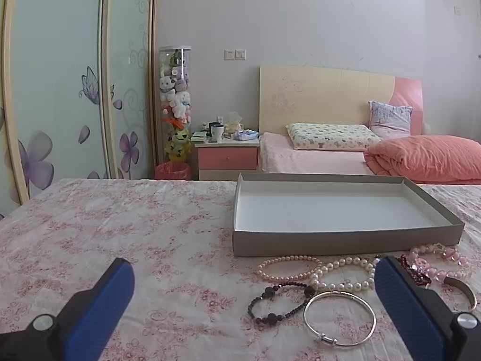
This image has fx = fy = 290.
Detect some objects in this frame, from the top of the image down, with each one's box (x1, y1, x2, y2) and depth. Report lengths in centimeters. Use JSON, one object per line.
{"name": "pillow", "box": [369, 101, 413, 139], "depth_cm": 220.1}
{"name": "pillow", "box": [286, 123, 380, 151], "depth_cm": 197.9}
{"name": "pink nightstand", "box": [194, 138, 259, 181], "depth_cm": 212.2}
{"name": "gray rectangular box tray", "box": [232, 173, 464, 257], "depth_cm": 44.3}
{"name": "pink bead bracelet", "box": [407, 244, 472, 283], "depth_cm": 28.6}
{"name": "white pearl bracelet", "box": [309, 257, 380, 293], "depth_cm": 29.0}
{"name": "gold bangle bracelet", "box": [444, 277, 477, 312], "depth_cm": 26.1}

